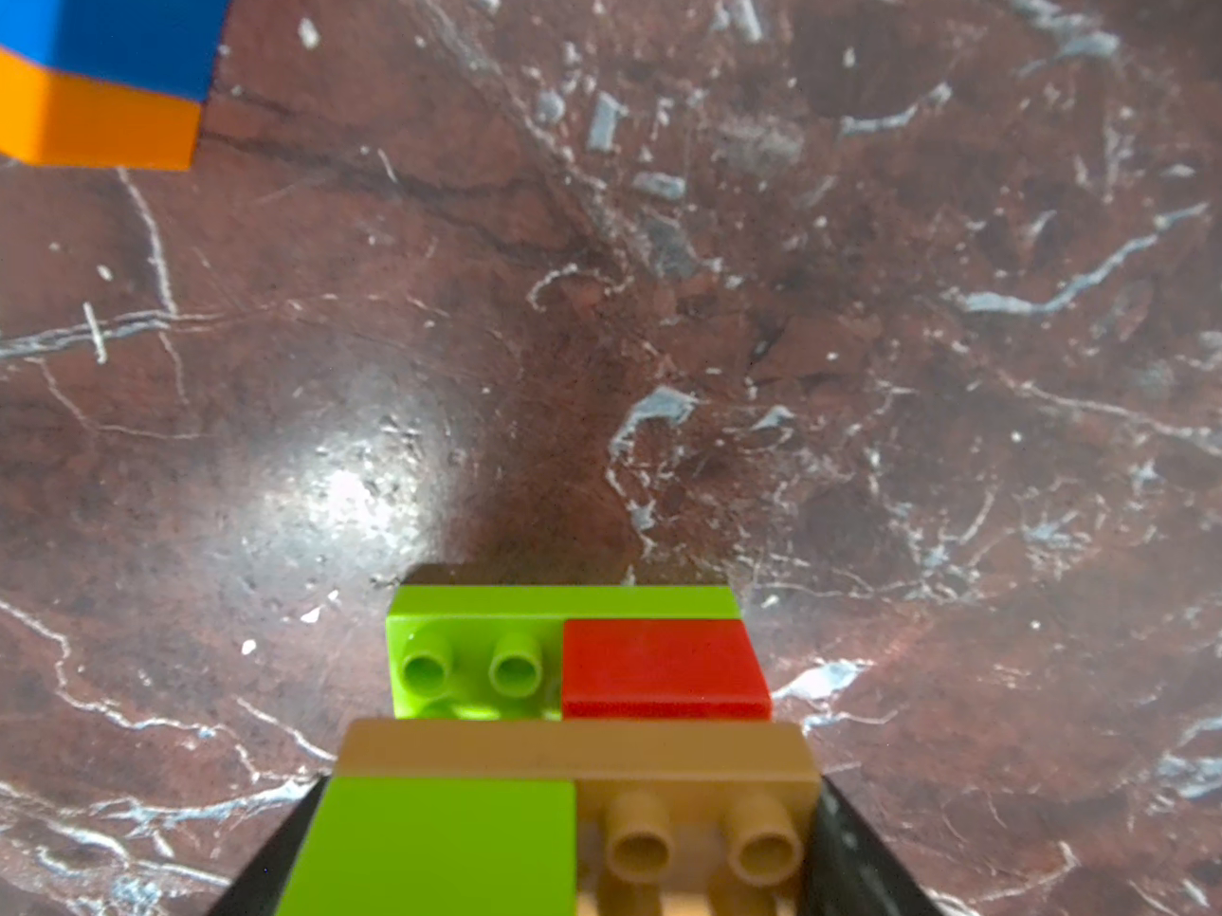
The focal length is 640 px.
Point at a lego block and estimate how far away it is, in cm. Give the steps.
Position in the image: (427, 859)
Edge pixels: (298, 858), (575, 863)
Span in pixels = √((575 − 298)² + (863 − 858)²) = 277 px
True span ≈ 3.2 cm
Distance = focal length × true span / span in pixels = 640 × 3.2 / 277 = 7.4 cm
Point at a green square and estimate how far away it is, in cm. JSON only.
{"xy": [471, 637], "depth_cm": 11.2}
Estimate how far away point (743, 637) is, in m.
0.108
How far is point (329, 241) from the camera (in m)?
0.102
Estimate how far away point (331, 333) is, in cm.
10.7
